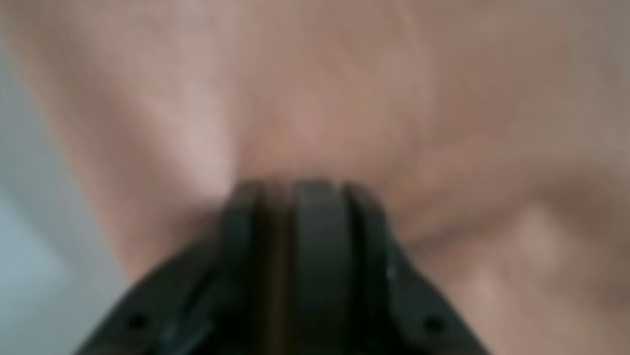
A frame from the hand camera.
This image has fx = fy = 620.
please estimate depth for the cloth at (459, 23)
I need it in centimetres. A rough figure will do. Depth: 15 cm.
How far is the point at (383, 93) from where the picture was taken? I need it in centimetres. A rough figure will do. 14 cm or so.
